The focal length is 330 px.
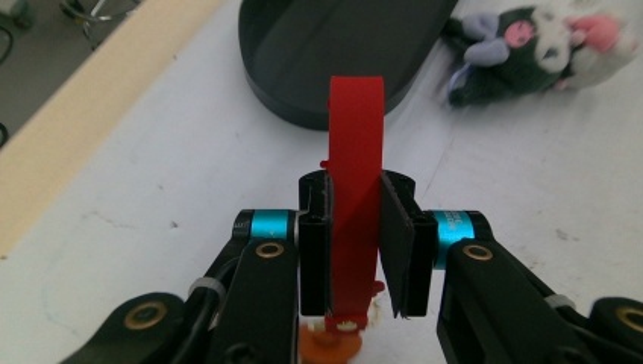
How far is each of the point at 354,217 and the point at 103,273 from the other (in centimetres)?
22.1

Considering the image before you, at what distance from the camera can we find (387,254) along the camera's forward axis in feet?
0.297

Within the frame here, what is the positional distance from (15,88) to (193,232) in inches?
46.94

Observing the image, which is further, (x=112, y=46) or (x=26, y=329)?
(x=112, y=46)

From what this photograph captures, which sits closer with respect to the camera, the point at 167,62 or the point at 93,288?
the point at 93,288

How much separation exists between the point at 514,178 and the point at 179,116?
0.894 feet

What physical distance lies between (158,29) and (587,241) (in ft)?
1.350

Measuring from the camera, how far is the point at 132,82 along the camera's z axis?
0.987 feet

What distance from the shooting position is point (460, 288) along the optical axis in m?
0.065

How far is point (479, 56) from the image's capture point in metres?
0.238

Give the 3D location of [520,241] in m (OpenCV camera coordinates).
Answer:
(0.145, 0.043, 0.237)

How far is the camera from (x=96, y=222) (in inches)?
9.61

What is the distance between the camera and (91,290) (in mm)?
229

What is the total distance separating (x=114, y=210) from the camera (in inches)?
9.72

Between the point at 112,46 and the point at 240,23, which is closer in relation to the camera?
the point at 240,23

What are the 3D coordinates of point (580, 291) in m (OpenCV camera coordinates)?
(0.179, 0.076, 0.226)

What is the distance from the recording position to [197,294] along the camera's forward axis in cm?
6.5

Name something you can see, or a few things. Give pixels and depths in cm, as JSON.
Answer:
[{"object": "red strip", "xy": [357, 205], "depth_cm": 9.4}]
